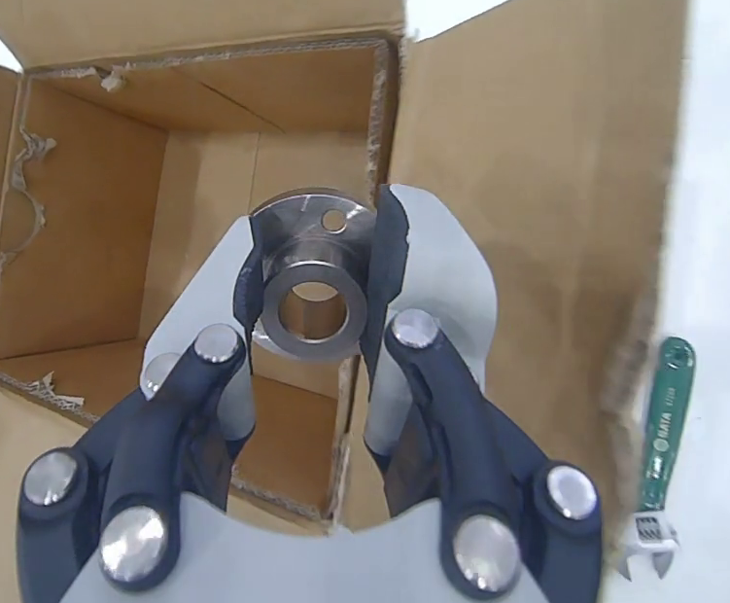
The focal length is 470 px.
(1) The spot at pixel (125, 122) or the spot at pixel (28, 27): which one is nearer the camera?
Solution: the spot at pixel (28, 27)
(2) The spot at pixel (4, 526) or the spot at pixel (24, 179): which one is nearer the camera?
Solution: the spot at pixel (4, 526)
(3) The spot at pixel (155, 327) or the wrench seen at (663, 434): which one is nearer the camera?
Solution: the wrench seen at (663, 434)
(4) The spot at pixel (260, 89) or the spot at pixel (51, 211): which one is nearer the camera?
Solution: the spot at pixel (260, 89)
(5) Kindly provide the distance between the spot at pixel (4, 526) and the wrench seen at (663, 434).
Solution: 414 millimetres
